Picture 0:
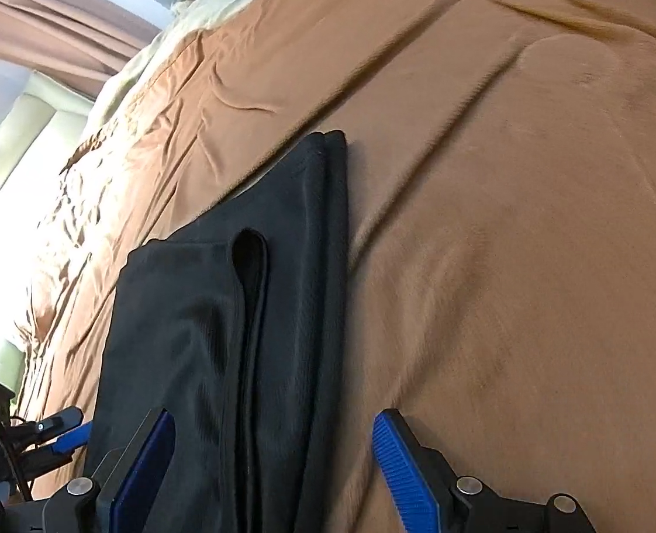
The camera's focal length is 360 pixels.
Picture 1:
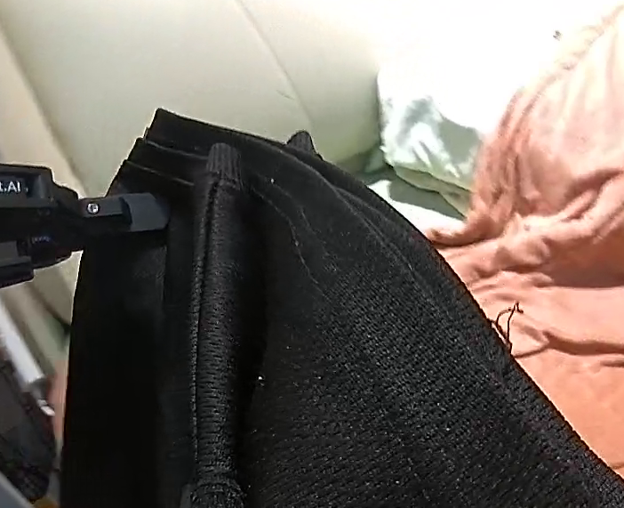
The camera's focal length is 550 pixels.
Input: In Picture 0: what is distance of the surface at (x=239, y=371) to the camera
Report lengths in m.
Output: 0.138 meters
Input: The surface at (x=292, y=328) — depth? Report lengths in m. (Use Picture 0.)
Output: 0.136 meters
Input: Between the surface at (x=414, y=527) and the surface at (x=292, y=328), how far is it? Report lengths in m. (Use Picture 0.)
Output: 0.087 meters
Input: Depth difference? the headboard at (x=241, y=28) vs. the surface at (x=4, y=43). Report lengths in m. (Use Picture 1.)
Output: 0.088 meters
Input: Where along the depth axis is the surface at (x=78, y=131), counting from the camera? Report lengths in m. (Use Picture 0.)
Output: 1.258 meters
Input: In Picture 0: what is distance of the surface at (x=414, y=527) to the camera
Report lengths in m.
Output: 0.062 meters
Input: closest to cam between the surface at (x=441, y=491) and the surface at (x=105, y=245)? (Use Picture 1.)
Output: The surface at (x=441, y=491)
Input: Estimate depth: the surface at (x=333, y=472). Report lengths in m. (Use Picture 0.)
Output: 0.107 meters
